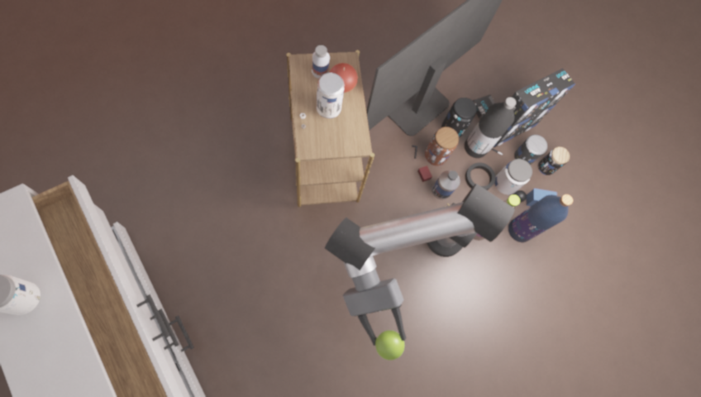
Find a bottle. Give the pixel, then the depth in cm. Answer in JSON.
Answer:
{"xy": [490, 128], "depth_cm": 151.4}

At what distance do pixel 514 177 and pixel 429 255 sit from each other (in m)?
0.376

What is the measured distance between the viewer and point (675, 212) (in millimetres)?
1705

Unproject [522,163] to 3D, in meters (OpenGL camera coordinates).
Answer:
(0.564, 0.116, -1.574)

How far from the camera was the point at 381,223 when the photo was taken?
115.5 cm

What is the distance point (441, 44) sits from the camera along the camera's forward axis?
4.629 feet

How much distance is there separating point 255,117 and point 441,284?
853 millimetres

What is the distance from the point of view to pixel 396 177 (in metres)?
1.653

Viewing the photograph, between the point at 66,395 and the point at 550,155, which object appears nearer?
the point at 66,395

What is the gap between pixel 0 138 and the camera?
157.1 centimetres

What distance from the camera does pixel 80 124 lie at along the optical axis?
161.3cm

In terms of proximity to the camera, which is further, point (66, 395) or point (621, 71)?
point (621, 71)

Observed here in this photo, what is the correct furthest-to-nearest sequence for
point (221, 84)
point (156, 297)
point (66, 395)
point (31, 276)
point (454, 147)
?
point (221, 84) → point (454, 147) → point (156, 297) → point (31, 276) → point (66, 395)

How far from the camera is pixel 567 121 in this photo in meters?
1.792

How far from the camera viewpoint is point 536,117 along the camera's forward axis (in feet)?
5.370

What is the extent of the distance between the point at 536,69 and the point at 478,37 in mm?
353

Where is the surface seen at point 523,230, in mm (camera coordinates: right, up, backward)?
(553, -102, -1529)

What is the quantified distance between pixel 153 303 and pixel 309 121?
0.590m

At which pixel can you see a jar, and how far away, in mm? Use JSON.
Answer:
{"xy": [513, 176], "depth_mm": 1555}

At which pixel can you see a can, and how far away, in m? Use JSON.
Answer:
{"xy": [330, 95], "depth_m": 1.178}
